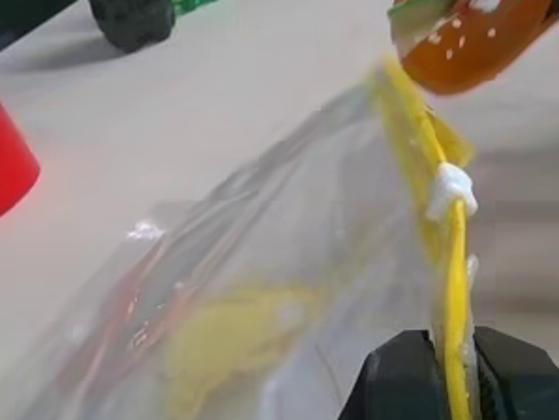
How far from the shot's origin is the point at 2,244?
1.302ft

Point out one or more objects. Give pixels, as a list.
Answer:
- clear plastic bag (209,349)

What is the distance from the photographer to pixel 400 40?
0.746 feet

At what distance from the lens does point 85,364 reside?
0.276 meters

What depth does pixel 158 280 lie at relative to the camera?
30.7 cm

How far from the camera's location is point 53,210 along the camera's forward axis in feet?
1.342

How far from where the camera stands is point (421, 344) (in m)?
0.081

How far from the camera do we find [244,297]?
275 mm

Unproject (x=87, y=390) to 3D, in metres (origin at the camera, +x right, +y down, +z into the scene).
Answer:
(-0.066, 0.064, 0.263)

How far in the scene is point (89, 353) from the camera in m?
0.281
